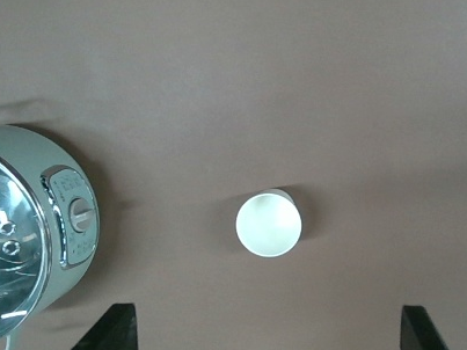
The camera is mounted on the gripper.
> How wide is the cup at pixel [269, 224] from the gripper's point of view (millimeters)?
79
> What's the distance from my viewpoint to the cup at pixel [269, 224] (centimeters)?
54.6
